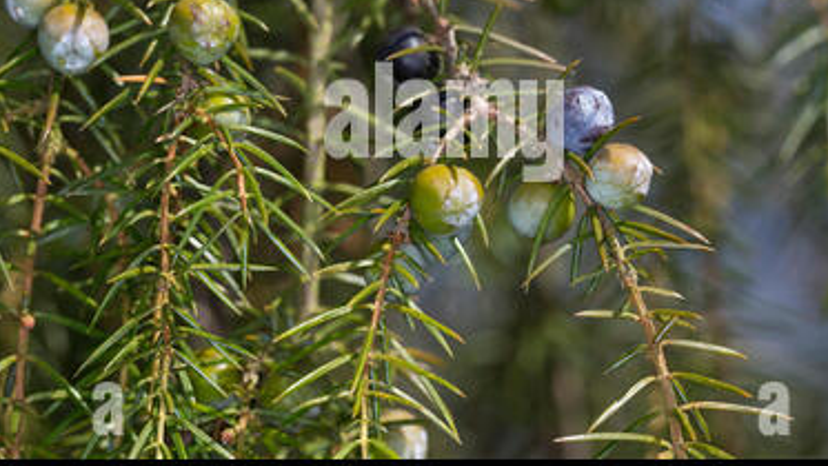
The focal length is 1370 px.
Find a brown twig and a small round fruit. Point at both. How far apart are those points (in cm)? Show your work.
Brown twig: pixel (32, 271), depth ≈ 15.4 cm
Small round fruit: pixel (72, 38), depth ≈ 14.9 cm
Difference in the image plane ≈ 2.7 cm
Depth difference = 15.4 − 14.9 = 0.5 cm
Distance = √(difference in the image plane² + depth difference²) = √(2.7² + 0.5²) = 2.7 cm
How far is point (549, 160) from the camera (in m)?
0.150
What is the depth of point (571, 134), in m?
0.152
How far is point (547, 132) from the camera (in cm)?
15.0
